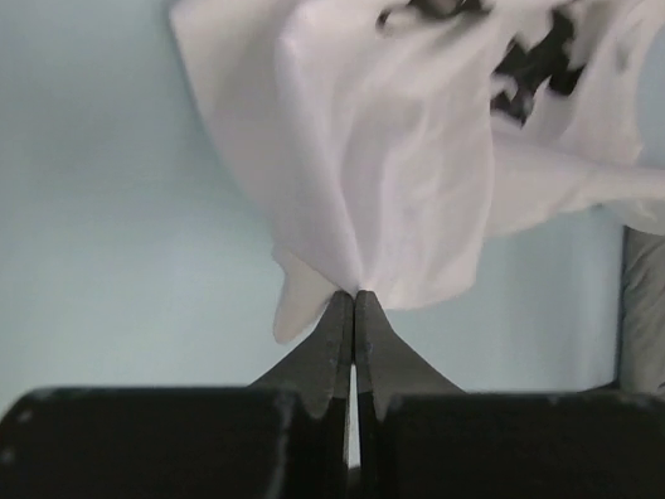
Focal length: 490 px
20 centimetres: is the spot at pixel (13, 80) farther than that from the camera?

Yes

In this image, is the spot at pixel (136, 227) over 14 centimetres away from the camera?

Yes

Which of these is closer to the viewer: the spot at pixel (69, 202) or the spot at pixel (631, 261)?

The spot at pixel (69, 202)

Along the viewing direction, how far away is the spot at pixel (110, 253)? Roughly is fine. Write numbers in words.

Thirty centimetres

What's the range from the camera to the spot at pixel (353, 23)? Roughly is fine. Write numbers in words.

Thirty-five centimetres

